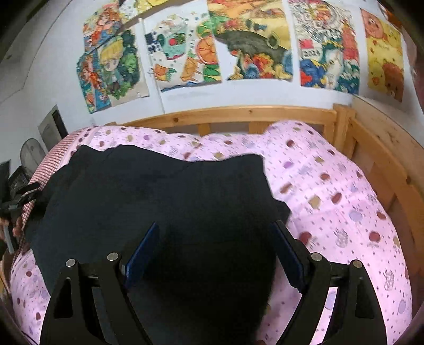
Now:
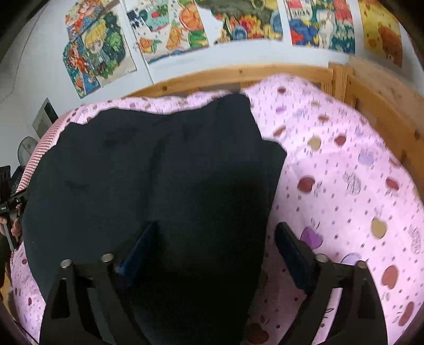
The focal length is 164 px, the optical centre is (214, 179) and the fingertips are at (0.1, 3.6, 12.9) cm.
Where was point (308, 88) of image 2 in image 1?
[313, 138]
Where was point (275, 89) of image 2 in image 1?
[284, 141]
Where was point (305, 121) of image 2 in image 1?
[309, 178]
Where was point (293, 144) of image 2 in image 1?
[297, 201]
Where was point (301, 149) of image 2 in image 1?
[303, 208]
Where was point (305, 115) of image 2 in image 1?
[310, 172]
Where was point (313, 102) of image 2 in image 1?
[317, 157]
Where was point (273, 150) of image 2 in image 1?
[280, 208]
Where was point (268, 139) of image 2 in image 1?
[277, 199]
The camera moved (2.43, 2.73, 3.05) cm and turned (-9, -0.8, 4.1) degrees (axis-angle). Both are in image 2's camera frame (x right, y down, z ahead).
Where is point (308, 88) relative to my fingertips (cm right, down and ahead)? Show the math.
Same point in image 1: (313, 138)
Lens distortion: too large to triangulate
Depth by eye ≈ 20.5 cm
Right of the camera ≈ 15.5 cm
Down from the camera ≈ -14.8 cm
From the fingertips = (right, down, depth) − fingertips = (15.5, -14.8, 20.5) − (0.1, 3.6, 12.9) = (15.4, -18.4, 7.6) cm
Would closing now pinch that exact spot? no
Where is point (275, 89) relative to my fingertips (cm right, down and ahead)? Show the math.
Same point in image 1: (284, 141)
Lens distortion: too large to triangulate
Depth by eye ≈ 22.4 cm
Right of the camera ≈ 10.0 cm
Down from the camera ≈ -14.6 cm
From the fingertips = (right, down, depth) − fingertips = (10.0, -14.6, 22.4) − (0.1, 3.6, 12.9) = (9.9, -18.2, 9.5) cm
Would closing now pinch that exact spot? no
